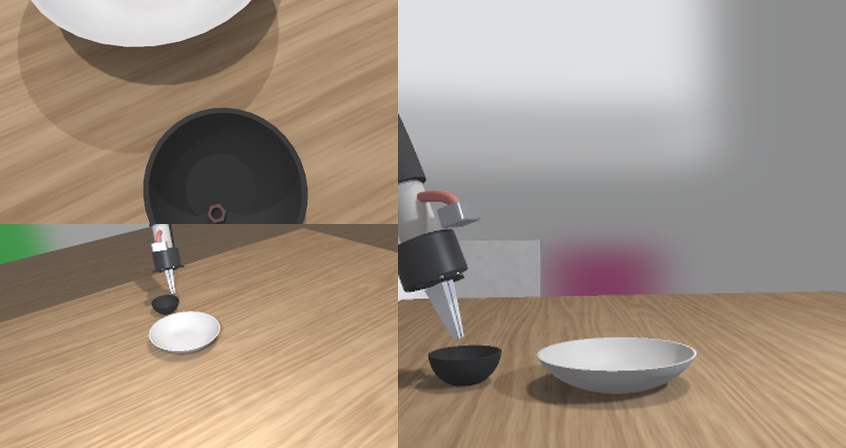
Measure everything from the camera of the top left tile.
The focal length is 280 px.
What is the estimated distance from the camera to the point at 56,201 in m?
0.177

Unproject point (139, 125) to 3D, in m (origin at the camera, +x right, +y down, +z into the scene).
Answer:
(-0.041, 0.009, 0.192)

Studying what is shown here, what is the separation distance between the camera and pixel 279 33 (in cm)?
21.3

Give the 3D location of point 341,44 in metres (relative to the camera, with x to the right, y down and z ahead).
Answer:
(0.104, -0.050, 0.209)

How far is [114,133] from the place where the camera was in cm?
19.1

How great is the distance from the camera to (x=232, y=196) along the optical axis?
173 millimetres

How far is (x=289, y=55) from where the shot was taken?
20.7 cm

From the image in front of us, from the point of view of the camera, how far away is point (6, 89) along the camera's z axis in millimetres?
203

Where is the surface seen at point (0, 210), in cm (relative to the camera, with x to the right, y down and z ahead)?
(-12.6, 6.3, 17.6)

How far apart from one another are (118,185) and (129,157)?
0.061 ft

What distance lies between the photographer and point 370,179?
179mm

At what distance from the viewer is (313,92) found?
19.8cm

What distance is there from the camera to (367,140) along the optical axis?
186 millimetres
